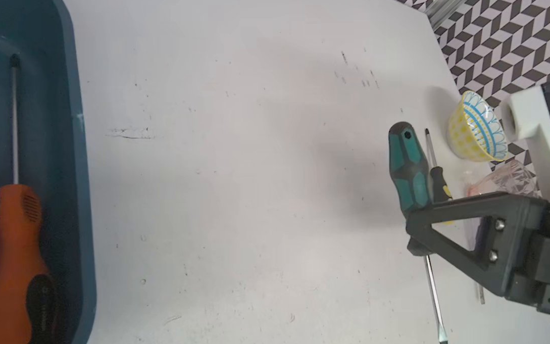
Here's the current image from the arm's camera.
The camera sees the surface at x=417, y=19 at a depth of 28.9 inches.
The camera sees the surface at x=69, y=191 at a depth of 8.0 inches.
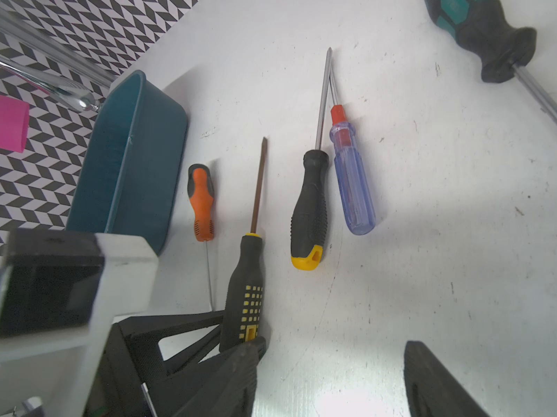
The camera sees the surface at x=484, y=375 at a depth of 3.9 inches.
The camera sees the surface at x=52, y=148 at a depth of 24.0 inches.
